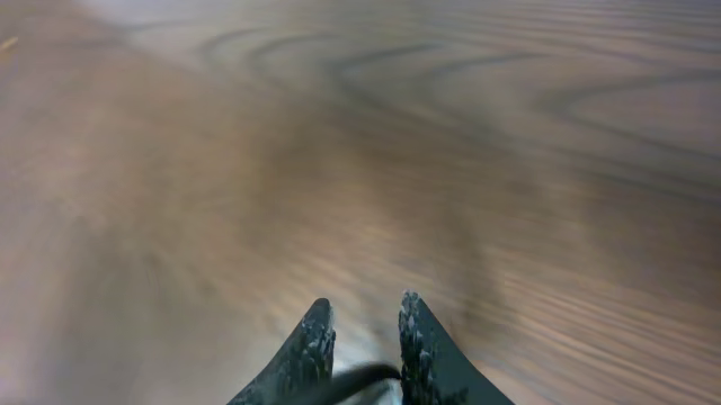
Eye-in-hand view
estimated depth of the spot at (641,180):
0.238 meters.
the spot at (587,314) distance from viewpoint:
0.227 meters.
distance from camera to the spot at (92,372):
0.363 meters.
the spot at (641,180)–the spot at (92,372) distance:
0.505 meters.
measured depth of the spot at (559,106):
0.271 meters.
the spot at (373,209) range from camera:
0.303 meters.
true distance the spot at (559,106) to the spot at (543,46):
0.056 meters.
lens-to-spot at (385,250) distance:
0.288 meters.
